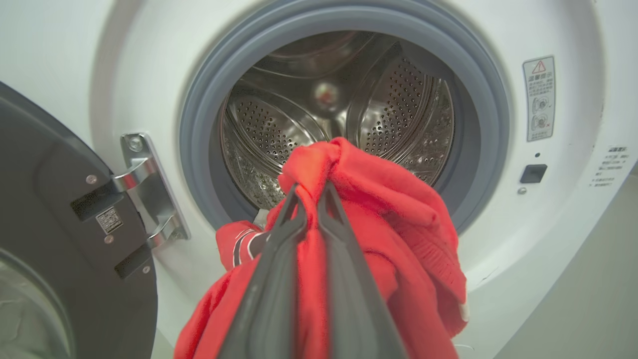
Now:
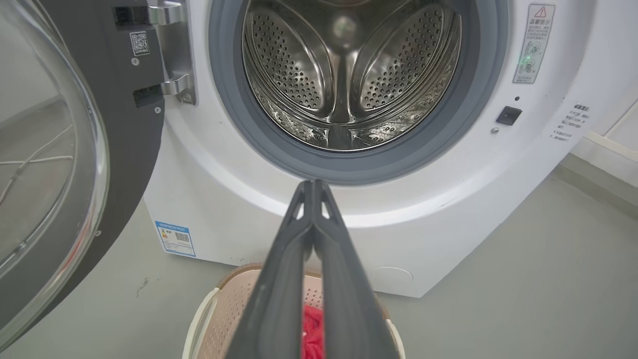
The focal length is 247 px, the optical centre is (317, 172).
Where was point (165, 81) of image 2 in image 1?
[150, 235]
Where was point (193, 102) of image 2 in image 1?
[185, 237]
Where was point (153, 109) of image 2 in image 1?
[141, 271]
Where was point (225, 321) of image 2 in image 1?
out of view
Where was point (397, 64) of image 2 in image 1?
[388, 111]
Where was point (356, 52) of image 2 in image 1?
[344, 111]
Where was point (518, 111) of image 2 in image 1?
[543, 167]
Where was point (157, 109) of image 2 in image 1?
[146, 269]
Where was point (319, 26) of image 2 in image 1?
[301, 99]
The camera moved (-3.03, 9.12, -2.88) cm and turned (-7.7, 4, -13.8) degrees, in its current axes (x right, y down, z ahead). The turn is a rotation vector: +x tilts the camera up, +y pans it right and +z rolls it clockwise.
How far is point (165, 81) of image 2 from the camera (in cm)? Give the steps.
Match in image 1: (150, 235)
Lens distortion: small
With the camera's turn undone = (150, 235) rotated by (7.7, -4, 13.8) degrees = (120, 158)
Parallax in y = 158 − 81 = 77 px
Pixels from centre = 158 − 172 = -14 px
Depth = (focal length × move down − pixels from centre × move ahead) / parallax = (247 × 9.12 − (-14) × (-2.88)) / 77 = (2252.64 − 40.32) / 77 = 2212.32 / 77 = 28.7 cm
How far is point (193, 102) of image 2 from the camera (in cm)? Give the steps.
Match in image 1: (185, 237)
Lens distortion: small
With the camera's turn undone = (185, 237) rotated by (7.7, -4, 13.8) degrees = (156, 169)
Parallax in y = 169 − 102 = 67 px
Pixels from centre = 169 − 172 = -3 px
Depth = (focal length × move down − pixels from centre × move ahead) / parallax = (247 × 9.12 − (-3) × (-2.88)) / 67 = (2252.64 − 8.64) / 67 = 2244 / 67 = 33.5 cm
